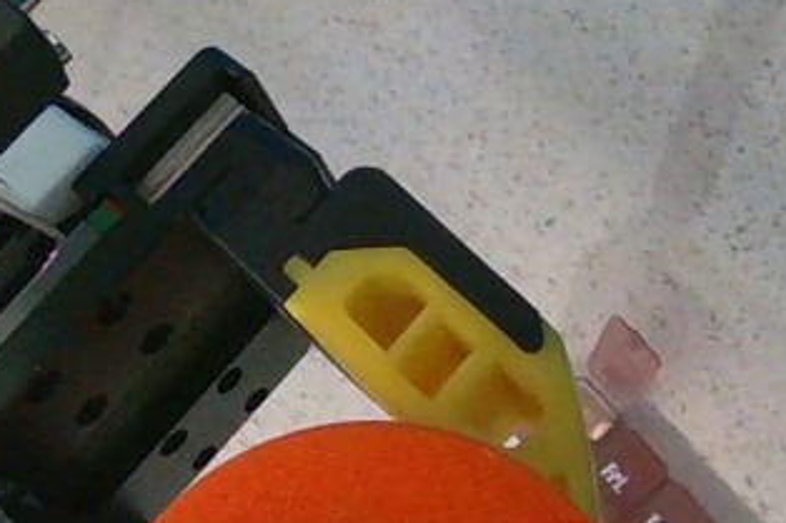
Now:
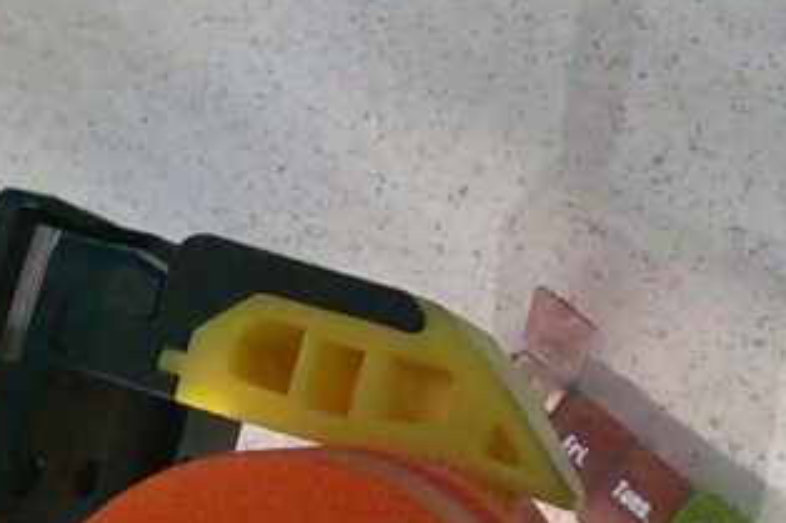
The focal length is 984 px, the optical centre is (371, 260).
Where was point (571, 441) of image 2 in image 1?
[612, 469]
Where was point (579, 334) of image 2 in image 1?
[643, 368]
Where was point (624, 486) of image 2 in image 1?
[656, 520]
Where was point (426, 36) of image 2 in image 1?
[542, 74]
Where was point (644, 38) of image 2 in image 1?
[748, 116]
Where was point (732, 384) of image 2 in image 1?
[773, 448]
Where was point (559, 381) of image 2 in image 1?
[609, 412]
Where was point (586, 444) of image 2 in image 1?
[627, 474]
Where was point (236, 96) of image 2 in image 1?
[350, 94]
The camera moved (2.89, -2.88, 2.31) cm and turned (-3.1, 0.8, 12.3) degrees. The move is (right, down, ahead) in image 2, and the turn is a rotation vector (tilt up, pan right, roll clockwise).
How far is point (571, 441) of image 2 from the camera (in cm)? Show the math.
Same point in image 1: (612, 469)
Lens distortion: small
With the camera's turn undone = (612, 469) rotated by (3.1, -0.8, -12.3) degrees = (628, 360)
Shift in y = 360 - 441 = -81 px
Pixels from centre = 360 - 260 = 100 px
Depth = (focal length · move down - pixels from centre · move ahead) / shift = (984 · (-2.88) - 100 · 2.31) / (-81) = (-2833.92 - 231) / (-81) = -3064.92 / (-81) = 37.8 cm
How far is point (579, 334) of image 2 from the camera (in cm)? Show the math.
Same point in image 1: (643, 368)
Lens distortion: small
With the camera's turn undone = (643, 368) rotated by (3.1, -0.8, -12.3) degrees = (639, 256)
Shift in y = 256 - 334 = -78 px
Pixels from centre = 256 - 260 = -4 px
Depth = (focal length · move down - pixels from centre · move ahead) / shift = (984 · (-2.88) - (-4) · 2.31) / (-78) = (-2833.92 - (-9.24)) / (-78) = -2824.68 / (-78) = 36.2 cm
